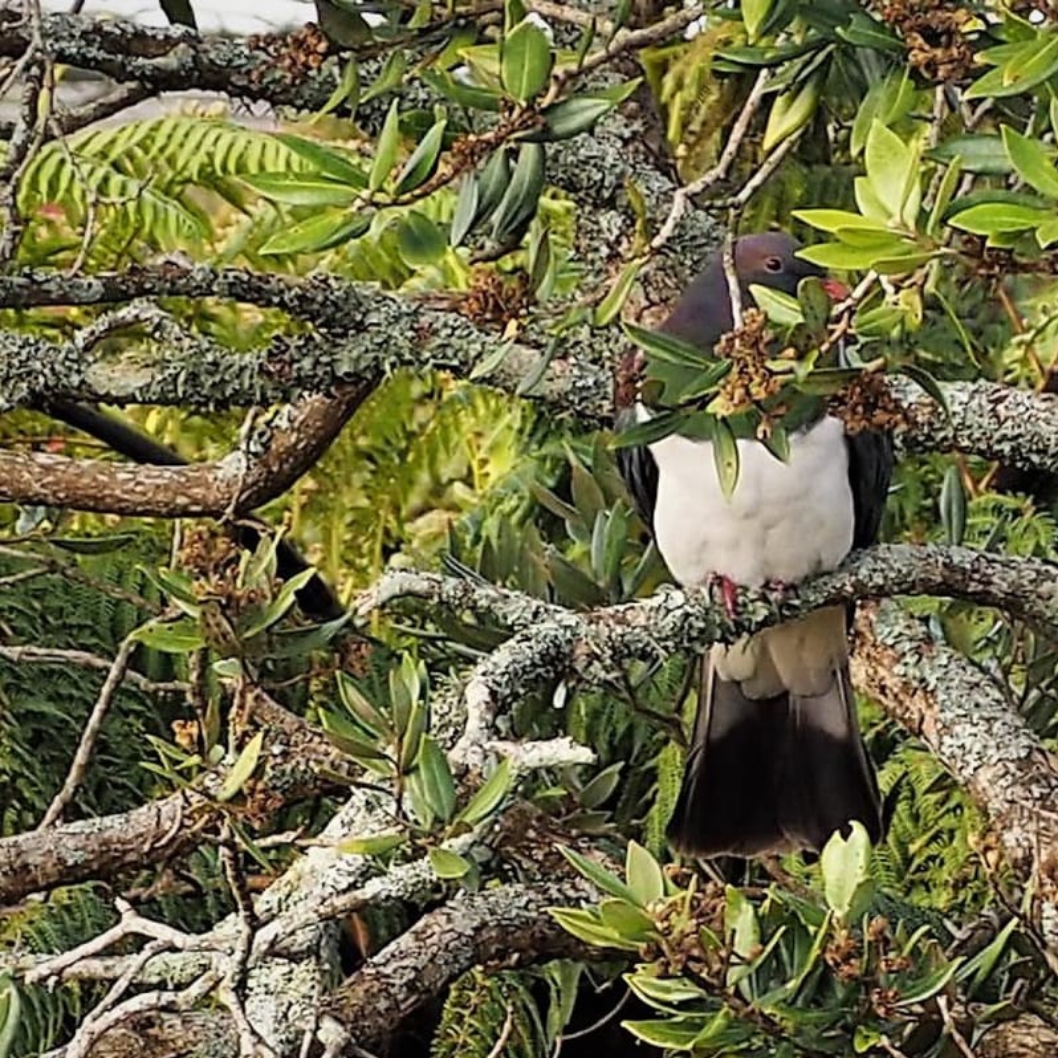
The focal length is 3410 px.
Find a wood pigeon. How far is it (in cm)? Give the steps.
Position in the image: (756, 541)
Endpoints: (743, 237), (778, 849)
Apparent size = √((778 - 743)² + (849 - 237)²) = 613 px
Actual size ≈ 47.0 cm
Distance = focal length · actual size / apparent size = 3410 · 47.0 / 613 = 261.5 cm
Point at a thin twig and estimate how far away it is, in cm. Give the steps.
Position in the image: (89, 735)
Endpoints: (47, 827), (131, 638)
Apparent size = √((131 - 47)² + (827 - 638)²) = 207 px
Actual size ≈ 13.1 cm
Distance = focal length · actual size / apparent size = 3410 · 13.1 / 207 = 215.8 cm
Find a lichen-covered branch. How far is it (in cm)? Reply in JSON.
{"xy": [1013, 802], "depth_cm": 227.7}
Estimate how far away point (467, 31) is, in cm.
197.7
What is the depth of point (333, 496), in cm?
315.2
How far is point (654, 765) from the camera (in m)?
2.822
